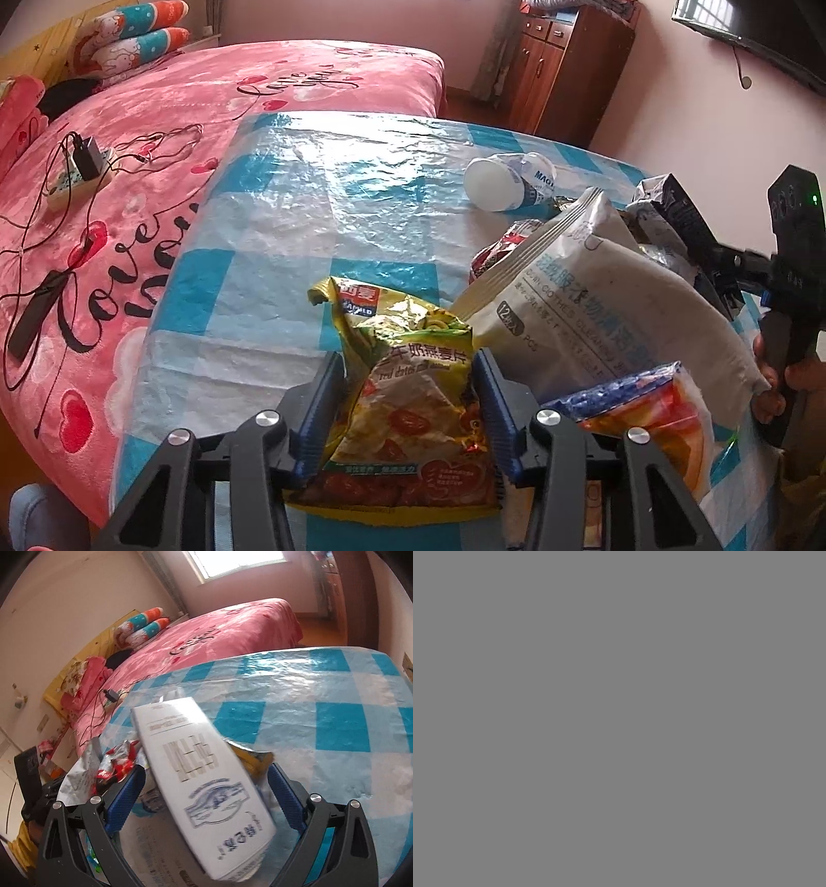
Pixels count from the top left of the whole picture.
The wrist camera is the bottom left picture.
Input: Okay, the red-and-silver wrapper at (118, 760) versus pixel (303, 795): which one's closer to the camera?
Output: Pixel (303, 795), I think.
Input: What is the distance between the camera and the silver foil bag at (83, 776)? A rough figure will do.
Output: I'd say 12 centimetres.
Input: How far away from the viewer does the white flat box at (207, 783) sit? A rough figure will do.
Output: About 8 centimetres.
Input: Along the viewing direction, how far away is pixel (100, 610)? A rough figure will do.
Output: It's 152 centimetres away.
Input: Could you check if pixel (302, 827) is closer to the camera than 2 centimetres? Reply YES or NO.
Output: NO.
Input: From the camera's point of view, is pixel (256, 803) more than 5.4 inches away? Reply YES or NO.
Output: NO.
